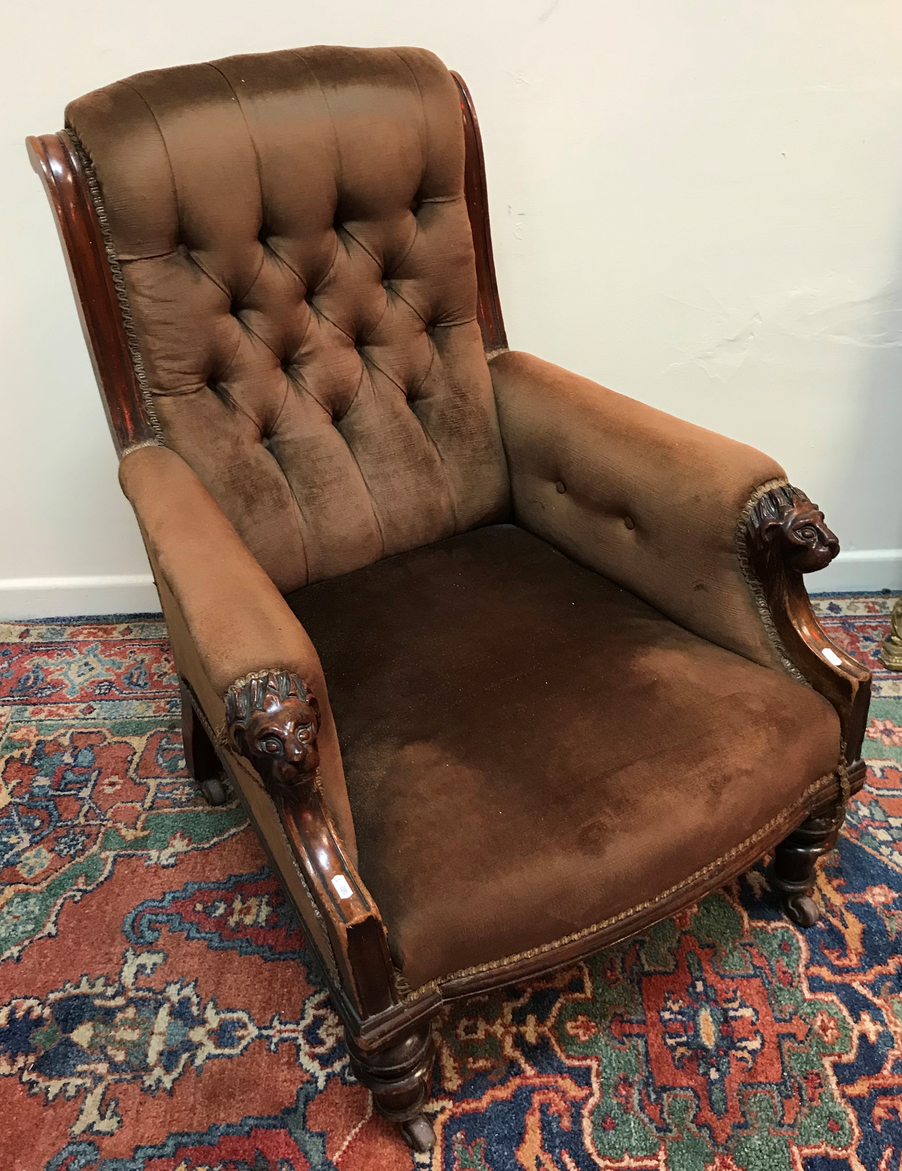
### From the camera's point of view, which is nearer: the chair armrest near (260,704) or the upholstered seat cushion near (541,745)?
the chair armrest

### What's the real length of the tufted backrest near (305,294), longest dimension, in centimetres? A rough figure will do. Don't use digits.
sixty-two centimetres

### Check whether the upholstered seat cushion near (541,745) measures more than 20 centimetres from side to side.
yep

